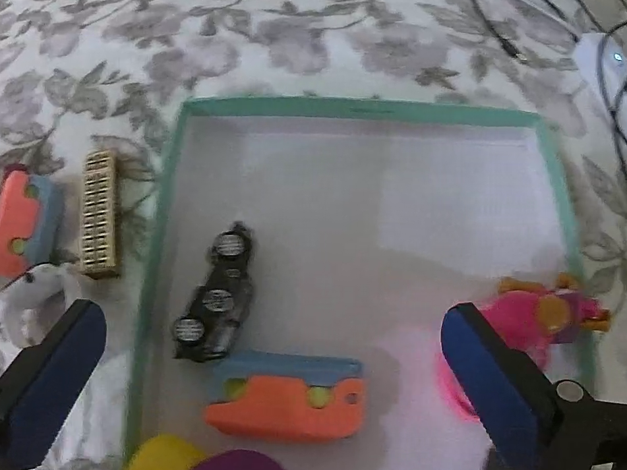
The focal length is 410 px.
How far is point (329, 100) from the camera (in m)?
0.235
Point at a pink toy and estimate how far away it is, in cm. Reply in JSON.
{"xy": [532, 316], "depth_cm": 14.1}
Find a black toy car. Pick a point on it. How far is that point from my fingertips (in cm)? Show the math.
Where the fingertips would meet: pixel (273, 295), depth ≈ 12.9 cm
Black toy car: pixel (206, 334), depth ≈ 17.1 cm
Forward = object depth - fingertip depth = 17.1 - 12.9 = 4.2 cm
Right of the fingertips ≈ -3.0 cm
Down from the fingertips ≈ 3.1 cm
Total distance = sqrt(forward^2 + right^2 + down^2) = sqrt(4.2^2 + (-3.0)^2 + 3.1^2) = 6.0 cm
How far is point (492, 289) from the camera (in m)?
0.200
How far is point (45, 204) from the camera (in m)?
0.227
